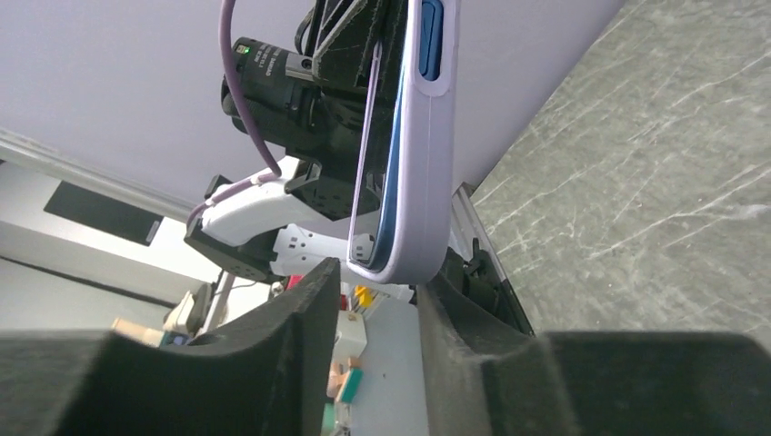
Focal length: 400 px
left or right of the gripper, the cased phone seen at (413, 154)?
Right.
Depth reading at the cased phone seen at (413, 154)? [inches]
Roughly 3.2 in.
